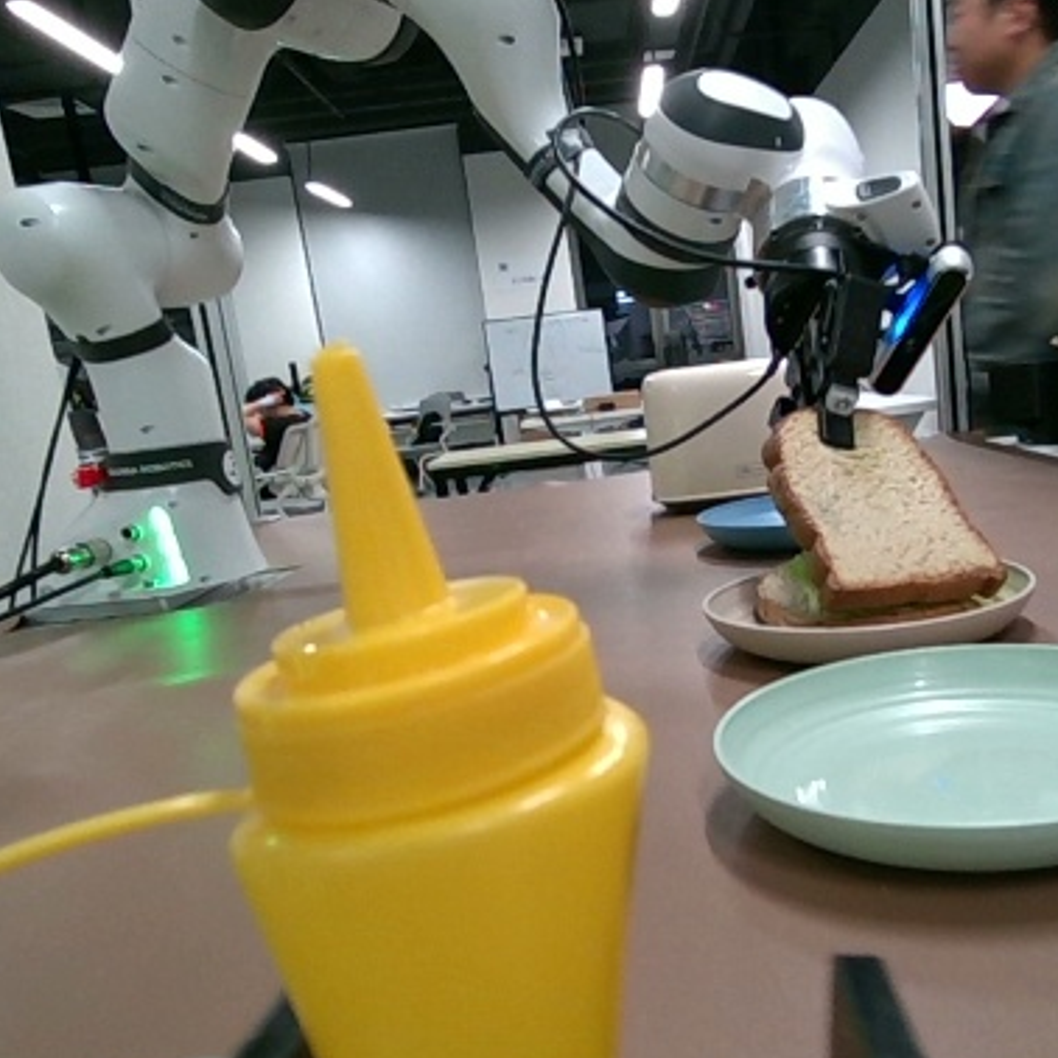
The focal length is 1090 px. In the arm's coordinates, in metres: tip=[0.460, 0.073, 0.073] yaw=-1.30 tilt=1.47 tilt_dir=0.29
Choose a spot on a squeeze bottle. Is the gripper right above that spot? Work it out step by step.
Squeeze bottle: at (440, 754)
Going straight down, the gripper lands: below the image
Offset right in the image ≈ -0.004 m
Offset up in the image ≈ -0.050 m, after correcting for the viewing angle (in raw pixels, the point is above the landing spot)
Image right, in the arm's axes = (cos(yaw), sin(yaw)) = (cos(-1.30), sin(-1.30)) = (0.267, -0.964)
Image up, in the arm's axes = (-sin(yaw), cos(yaw)) = (0.964, 0.267)
Move = offset right * image right + offset up * image up = -0.004 * (0.267, -0.964) + (-0.050) * (0.964, 0.267) = (-0.049, -0.009) m
Goal = tip + move = (0.460, 0.073) + (-0.049, -0.009) = (0.411, 0.064) m
Length of the move = sqrt((-0.049)^2 + (-0.009)^2) = 0.050 m
Lined up (within 0.02 m)? 0.050 >= 0.02, so no
